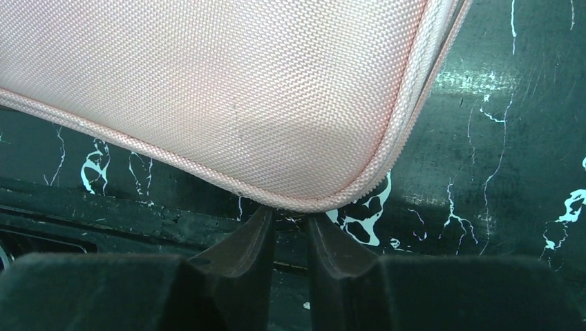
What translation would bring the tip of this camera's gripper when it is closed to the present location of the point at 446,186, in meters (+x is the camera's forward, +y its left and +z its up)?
(0.040, -0.105, 0.006)

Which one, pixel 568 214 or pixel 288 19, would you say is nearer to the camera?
pixel 288 19

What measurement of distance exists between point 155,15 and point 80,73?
4.1 centimetres

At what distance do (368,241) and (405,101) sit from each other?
13.2 centimetres

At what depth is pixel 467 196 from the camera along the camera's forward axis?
7.36 inches

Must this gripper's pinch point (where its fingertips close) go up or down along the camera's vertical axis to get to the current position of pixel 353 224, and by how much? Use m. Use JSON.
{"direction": "down", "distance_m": 0.021}

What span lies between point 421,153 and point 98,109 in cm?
17.6

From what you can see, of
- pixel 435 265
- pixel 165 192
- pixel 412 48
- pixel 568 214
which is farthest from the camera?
pixel 165 192

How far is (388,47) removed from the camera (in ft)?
0.302

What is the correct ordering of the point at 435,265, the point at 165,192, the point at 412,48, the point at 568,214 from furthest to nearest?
the point at 165,192, the point at 568,214, the point at 412,48, the point at 435,265

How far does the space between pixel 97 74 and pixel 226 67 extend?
0.180ft

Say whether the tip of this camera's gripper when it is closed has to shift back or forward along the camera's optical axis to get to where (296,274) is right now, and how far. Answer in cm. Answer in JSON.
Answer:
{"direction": "forward", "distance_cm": 7.2}

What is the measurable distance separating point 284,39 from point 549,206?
0.187 m

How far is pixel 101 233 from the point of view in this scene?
0.258 metres

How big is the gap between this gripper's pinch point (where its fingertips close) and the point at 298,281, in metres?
0.099

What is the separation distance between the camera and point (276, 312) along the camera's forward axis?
227mm

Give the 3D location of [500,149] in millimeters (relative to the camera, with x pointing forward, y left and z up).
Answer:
(180, -125, 12)

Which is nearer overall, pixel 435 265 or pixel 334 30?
pixel 435 265

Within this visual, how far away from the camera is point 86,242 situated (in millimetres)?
262

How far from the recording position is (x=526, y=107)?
0.571 ft

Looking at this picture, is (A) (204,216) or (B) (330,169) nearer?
(B) (330,169)

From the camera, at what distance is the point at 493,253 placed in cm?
18.8

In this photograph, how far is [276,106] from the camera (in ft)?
0.338

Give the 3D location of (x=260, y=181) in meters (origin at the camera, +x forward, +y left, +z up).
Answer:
(0.113, 0.012, -0.005)

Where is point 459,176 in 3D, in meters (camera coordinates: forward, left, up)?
(0.187, -0.104, -0.005)

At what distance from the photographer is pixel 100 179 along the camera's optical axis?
0.806 feet

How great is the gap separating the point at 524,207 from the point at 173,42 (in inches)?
8.27
